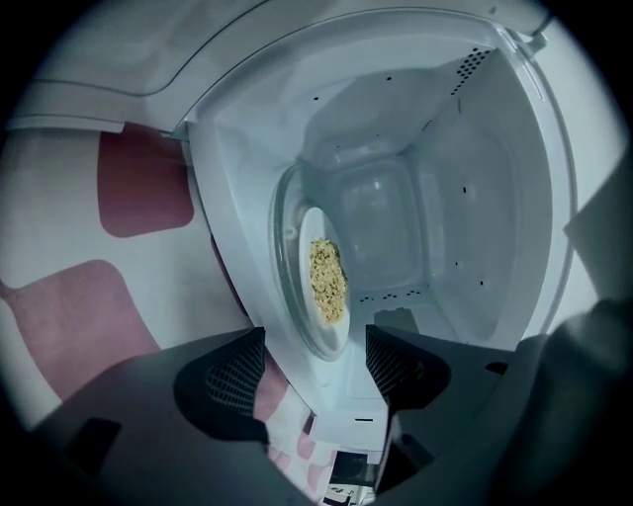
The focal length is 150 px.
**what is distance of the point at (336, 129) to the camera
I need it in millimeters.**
Around 156 mm

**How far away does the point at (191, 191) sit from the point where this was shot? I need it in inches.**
Around 3.5 in

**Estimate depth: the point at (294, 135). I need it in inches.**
Around 4.9 in

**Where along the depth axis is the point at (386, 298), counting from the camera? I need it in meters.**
Around 0.297 m

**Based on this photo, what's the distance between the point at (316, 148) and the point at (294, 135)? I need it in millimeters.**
Around 64 mm

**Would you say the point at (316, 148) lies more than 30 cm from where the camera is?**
No

